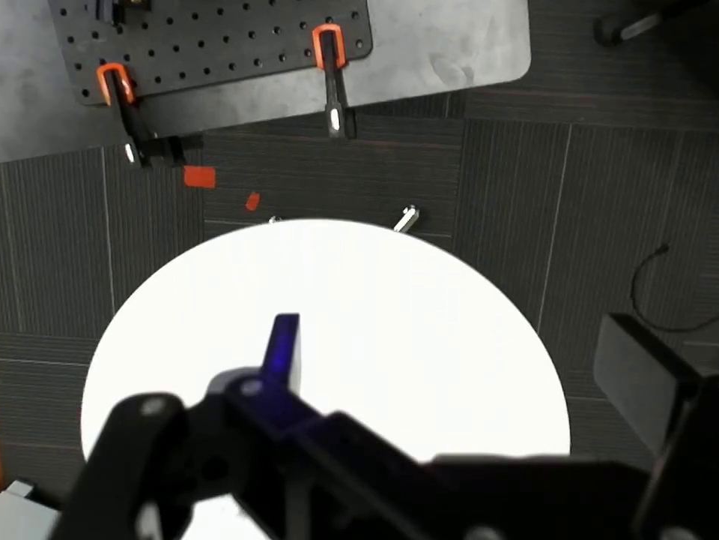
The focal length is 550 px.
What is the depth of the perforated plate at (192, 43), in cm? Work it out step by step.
True size ~ 32.3 cm
Opposite edges: (63, 52), (369, 52)
Size in the image = 369 - 63 = 306 px
Depth = focal length * true size / size in the image = 550 * 32.3 / 306 = 58.1 cm
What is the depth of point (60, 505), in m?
1.616
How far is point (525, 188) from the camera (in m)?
1.334
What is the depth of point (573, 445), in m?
1.523
